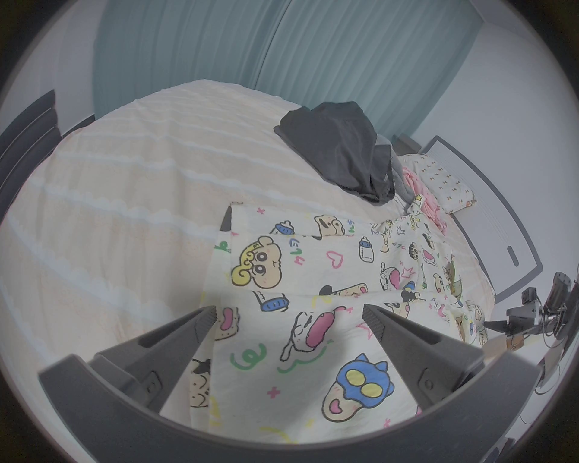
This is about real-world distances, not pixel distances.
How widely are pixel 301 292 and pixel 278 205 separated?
0.108 meters

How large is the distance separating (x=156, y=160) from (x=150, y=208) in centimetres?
9.0

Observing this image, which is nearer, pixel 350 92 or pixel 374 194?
pixel 374 194

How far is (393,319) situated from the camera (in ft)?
0.209

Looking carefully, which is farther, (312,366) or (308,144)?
(308,144)

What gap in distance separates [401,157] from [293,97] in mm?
1055

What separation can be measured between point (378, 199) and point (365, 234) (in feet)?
0.451

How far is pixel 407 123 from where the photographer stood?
1269 mm

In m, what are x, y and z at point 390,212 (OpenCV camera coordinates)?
(0.225, -0.041, 0.307)

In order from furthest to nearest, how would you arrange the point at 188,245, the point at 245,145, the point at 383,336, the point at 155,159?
the point at 245,145 → the point at 155,159 → the point at 188,245 → the point at 383,336

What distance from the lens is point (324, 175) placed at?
0.276 m

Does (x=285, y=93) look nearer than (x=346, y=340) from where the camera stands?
No

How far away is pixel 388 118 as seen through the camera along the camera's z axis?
1.221 meters

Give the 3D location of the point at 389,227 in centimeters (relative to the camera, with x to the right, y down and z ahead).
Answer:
(17.8, -0.7, 24.8)

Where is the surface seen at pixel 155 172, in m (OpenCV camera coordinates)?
(-0.161, -0.072, 0.148)

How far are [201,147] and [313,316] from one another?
0.892 feet

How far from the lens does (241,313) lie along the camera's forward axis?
10.0 cm

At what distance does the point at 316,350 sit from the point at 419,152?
1993mm

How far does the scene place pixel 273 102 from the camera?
62.2 centimetres

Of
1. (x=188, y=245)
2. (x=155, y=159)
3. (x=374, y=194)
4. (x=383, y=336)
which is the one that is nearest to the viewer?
(x=383, y=336)

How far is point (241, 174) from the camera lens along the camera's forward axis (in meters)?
0.201

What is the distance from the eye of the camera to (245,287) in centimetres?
11.2

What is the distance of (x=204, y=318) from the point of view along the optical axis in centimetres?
7.6
